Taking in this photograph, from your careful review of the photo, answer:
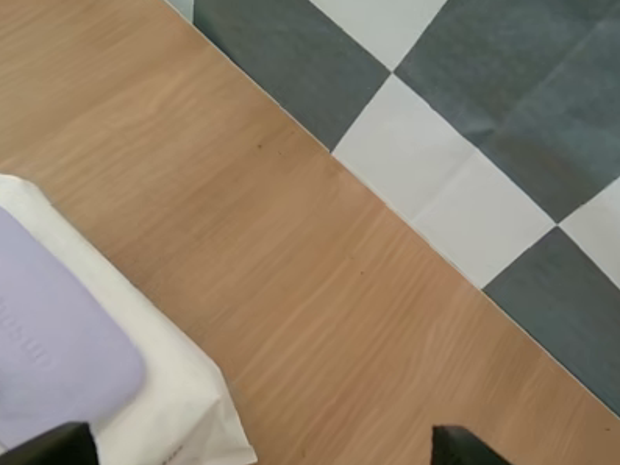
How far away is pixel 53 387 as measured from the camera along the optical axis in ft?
0.793

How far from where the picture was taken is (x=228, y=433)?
0.292 metres

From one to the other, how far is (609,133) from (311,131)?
0.209 m

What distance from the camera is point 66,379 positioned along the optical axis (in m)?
0.245

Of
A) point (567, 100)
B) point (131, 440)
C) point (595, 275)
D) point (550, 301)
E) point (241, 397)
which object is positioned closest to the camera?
point (131, 440)

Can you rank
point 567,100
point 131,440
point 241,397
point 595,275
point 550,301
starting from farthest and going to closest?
point 550,301 > point 595,275 > point 567,100 > point 241,397 > point 131,440

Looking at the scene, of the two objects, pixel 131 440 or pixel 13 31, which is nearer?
pixel 131 440

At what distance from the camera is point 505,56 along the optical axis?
0.383 metres

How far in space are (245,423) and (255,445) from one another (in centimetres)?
1.3

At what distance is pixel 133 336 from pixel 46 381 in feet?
0.145

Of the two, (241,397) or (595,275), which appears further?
(595,275)

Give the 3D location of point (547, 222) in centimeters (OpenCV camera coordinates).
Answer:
(16.4, -0.7, 41.3)

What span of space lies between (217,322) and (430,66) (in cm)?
21.8

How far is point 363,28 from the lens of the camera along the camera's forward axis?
1.376ft

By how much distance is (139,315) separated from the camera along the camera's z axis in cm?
28.4

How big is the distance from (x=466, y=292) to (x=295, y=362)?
15.6 centimetres

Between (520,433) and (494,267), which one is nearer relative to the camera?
(520,433)

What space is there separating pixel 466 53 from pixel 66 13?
275 millimetres

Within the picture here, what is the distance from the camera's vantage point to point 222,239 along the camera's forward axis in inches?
15.58

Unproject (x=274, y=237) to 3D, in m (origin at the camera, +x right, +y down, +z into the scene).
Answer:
(-0.024, 0.004, 0.411)

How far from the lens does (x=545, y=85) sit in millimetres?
377

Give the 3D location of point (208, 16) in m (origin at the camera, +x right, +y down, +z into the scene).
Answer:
(-0.075, -0.161, 0.470)

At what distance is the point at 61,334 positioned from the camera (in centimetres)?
25.3
